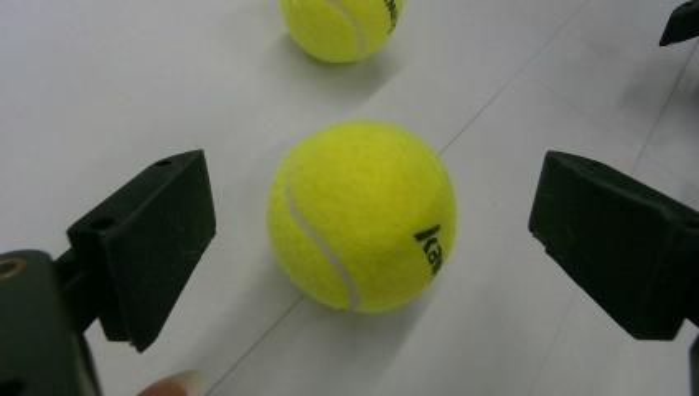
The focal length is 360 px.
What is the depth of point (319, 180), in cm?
10.1
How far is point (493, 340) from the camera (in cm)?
14.9
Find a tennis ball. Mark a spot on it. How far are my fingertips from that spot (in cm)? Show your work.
Where the fingertips would meet: pixel (365, 182), depth ≈ 10.8 cm
Tennis ball: pixel (363, 205), depth ≈ 9.7 cm
Ahead = object depth − fingertip depth = 9.7 − 10.8 = -1.1 cm
Right of the fingertips ≈ -0.1 cm
Down from the fingertips ≈ 0.7 cm
Total distance = √(ahead² + right² + down²) = √((-1.1)² + (-0.1)² + 0.7²) = 1.3 cm
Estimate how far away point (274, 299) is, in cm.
14.0
